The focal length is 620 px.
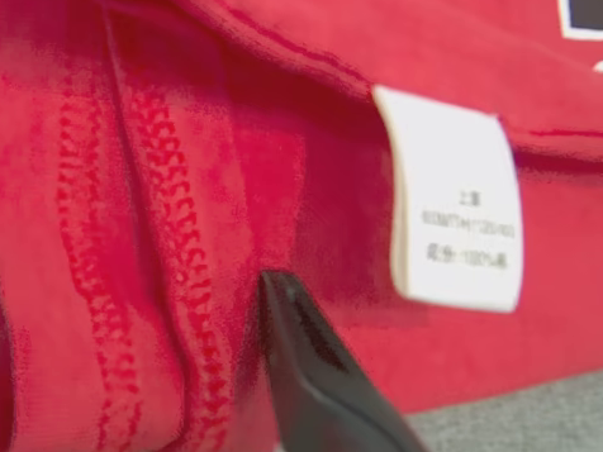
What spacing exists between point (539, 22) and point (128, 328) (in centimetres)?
12.4

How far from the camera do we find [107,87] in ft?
0.306

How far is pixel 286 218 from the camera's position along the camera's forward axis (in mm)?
110

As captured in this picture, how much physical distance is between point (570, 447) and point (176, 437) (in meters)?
0.096

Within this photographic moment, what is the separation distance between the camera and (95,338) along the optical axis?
83mm

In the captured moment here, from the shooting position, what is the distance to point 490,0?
15.8 cm

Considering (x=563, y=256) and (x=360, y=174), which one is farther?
(x=563, y=256)

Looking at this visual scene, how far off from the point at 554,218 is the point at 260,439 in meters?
0.085

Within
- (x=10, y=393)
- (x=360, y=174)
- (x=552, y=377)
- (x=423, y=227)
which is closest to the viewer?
(x=10, y=393)

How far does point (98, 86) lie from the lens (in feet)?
0.304

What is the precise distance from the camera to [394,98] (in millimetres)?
104

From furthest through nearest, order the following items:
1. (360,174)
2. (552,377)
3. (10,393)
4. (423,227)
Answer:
1. (552,377)
2. (360,174)
3. (423,227)
4. (10,393)

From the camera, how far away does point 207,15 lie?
3.39 inches

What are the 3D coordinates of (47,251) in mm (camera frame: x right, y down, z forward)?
(-35, 3, 83)

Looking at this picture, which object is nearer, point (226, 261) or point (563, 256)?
point (226, 261)

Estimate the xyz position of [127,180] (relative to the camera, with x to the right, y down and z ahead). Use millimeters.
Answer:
(-26, -7, 94)

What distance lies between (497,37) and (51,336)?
0.099 m

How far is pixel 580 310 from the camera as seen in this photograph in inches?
6.07

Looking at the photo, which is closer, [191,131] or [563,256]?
[191,131]

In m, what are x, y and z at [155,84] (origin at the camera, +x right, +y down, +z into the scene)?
(-0.023, -0.023, 0.097)

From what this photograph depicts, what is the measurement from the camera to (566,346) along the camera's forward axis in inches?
5.95

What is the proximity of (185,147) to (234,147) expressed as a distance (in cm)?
1.0

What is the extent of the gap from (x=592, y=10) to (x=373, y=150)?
0.085 meters
